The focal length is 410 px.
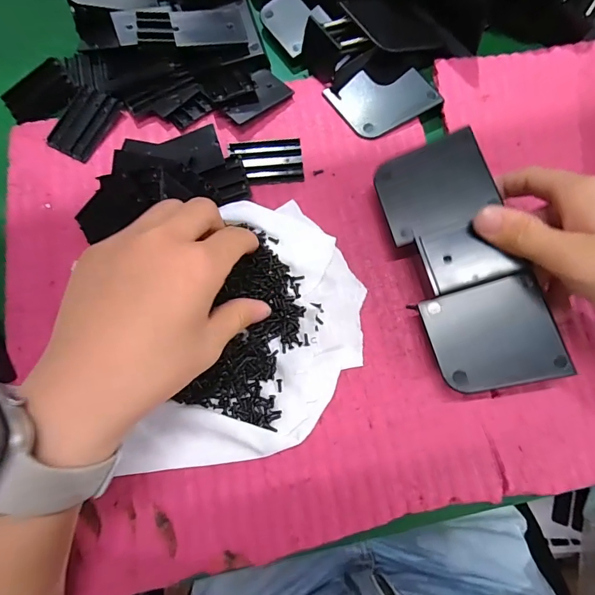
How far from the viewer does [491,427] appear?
25.6cm

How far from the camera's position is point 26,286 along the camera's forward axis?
280 mm

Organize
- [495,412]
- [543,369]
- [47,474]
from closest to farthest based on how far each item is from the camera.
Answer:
[47,474] < [543,369] < [495,412]

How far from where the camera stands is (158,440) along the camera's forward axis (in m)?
0.250

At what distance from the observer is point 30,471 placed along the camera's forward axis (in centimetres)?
15.7

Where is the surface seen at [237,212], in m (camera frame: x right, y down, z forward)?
(-0.042, -0.059, 0.286)

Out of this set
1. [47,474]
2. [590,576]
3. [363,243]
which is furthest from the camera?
[590,576]

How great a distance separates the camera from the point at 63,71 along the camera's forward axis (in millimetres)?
323

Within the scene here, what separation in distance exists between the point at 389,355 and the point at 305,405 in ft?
0.211

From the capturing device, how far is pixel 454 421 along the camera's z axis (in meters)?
0.257

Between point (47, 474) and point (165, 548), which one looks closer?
point (47, 474)

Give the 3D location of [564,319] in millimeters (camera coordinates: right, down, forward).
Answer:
(178, 15, 276)

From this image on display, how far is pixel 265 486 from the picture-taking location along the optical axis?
0.813ft

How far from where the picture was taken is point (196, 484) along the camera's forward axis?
9.71 inches

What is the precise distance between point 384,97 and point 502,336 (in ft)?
0.658

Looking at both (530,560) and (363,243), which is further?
(530,560)

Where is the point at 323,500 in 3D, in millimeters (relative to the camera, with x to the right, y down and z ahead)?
(15, 120, 245)

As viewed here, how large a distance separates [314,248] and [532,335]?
0.145 m

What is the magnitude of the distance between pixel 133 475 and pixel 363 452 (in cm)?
13.9

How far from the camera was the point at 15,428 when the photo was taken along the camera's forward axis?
0.157 meters

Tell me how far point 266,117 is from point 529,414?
10.99 inches

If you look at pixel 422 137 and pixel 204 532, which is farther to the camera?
pixel 422 137

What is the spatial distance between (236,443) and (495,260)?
0.617 feet
